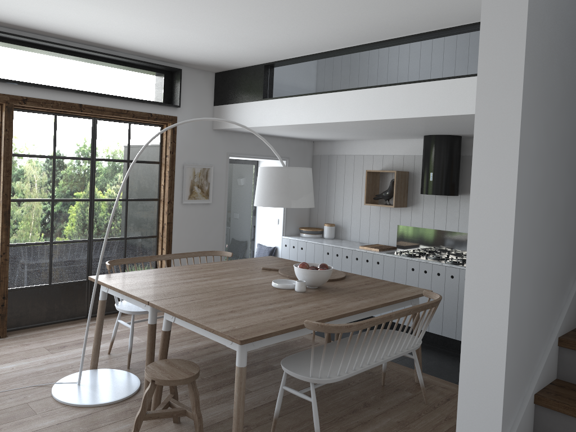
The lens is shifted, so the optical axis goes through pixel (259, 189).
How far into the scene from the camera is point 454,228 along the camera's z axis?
584cm

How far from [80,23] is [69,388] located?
2944 millimetres

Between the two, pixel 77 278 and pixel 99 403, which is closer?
pixel 99 403

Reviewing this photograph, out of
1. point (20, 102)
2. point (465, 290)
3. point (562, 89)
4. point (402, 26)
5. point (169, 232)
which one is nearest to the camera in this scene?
point (465, 290)

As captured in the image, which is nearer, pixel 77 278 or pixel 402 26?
pixel 402 26

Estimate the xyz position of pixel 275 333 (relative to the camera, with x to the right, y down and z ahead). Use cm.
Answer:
(10, 81, 278)

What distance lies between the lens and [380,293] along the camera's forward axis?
12.5 ft

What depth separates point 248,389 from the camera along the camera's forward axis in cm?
375

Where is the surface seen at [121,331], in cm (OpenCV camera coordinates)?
(-137, 142, 497)

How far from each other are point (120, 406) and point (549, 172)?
296 cm

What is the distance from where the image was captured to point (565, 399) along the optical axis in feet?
6.71

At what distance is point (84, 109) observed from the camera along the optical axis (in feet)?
16.5

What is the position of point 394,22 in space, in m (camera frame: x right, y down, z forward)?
(1.04, -1.30, 3.85)

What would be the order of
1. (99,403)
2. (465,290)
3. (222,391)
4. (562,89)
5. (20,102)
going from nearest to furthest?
1. (465,290)
2. (562,89)
3. (99,403)
4. (222,391)
5. (20,102)

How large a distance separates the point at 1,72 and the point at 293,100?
9.21 ft

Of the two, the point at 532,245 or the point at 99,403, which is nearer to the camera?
the point at 532,245

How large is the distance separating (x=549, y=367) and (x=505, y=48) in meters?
1.40

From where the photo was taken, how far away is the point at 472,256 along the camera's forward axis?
78.5 inches

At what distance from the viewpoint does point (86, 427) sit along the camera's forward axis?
3096 mm

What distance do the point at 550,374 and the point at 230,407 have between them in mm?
2056

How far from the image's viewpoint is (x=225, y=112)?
5.96 meters

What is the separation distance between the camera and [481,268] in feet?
6.45

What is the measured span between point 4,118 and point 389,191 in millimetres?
4373
